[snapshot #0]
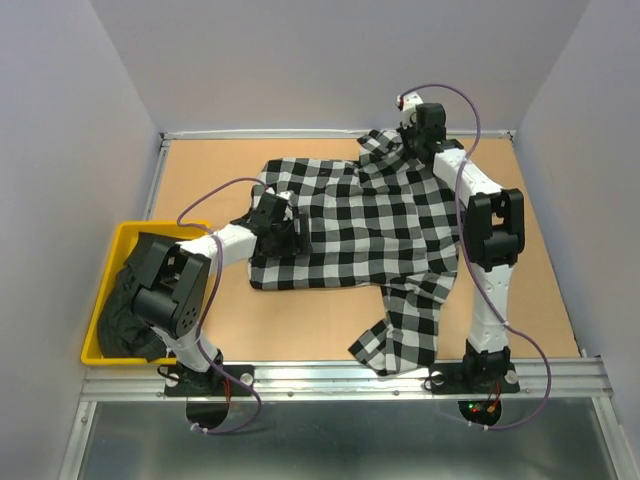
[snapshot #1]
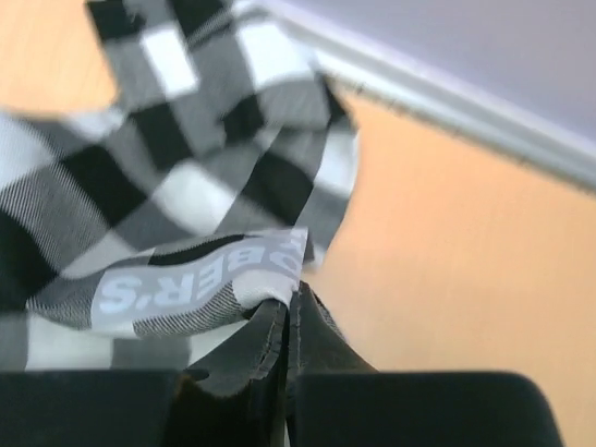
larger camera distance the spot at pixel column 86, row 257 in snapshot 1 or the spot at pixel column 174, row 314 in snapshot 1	The spot at pixel column 86, row 257 in snapshot 1
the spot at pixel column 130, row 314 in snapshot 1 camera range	0.179 meters
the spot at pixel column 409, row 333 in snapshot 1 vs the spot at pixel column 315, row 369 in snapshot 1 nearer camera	The spot at pixel column 315, row 369 in snapshot 1
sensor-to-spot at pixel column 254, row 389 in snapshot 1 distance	0.062 meters
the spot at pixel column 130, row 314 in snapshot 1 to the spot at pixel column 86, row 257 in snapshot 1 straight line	0.054 meters
